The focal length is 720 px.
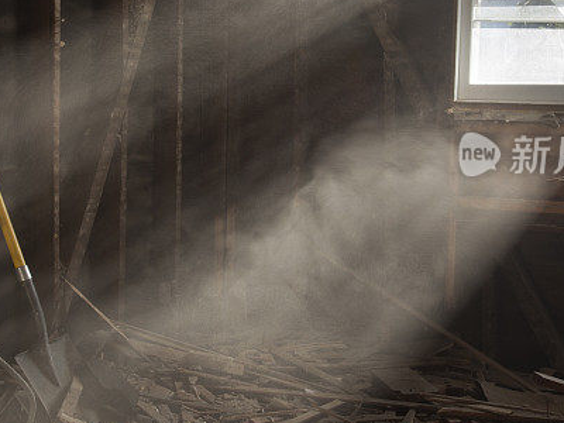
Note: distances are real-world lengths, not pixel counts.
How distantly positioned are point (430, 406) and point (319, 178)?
1.80 metres

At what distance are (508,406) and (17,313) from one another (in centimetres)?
277

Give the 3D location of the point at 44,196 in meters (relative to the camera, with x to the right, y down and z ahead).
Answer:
(-1.36, -0.08, 3.99)

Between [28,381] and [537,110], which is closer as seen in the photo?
[28,381]

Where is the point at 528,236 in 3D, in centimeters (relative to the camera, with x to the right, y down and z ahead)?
(162, 15, 500)

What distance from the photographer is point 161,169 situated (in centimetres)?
504

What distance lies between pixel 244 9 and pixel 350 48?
0.82 metres

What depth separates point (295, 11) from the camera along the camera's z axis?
514 centimetres

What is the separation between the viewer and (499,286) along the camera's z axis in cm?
509

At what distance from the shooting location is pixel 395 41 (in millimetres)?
4972

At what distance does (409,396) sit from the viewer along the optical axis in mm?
4248

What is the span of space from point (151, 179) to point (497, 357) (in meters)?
2.63

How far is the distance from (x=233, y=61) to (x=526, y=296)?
8.41ft

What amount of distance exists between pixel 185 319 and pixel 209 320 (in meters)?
0.18

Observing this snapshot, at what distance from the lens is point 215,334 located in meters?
5.13

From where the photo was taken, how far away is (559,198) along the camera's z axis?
479 centimetres

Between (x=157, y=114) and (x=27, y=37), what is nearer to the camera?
(x=27, y=37)

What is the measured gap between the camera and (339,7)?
5.10m

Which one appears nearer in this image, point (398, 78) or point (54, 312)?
point (54, 312)

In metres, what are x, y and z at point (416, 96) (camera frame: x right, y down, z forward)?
(0.91, -0.79, 4.97)

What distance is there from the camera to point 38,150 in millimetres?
3956
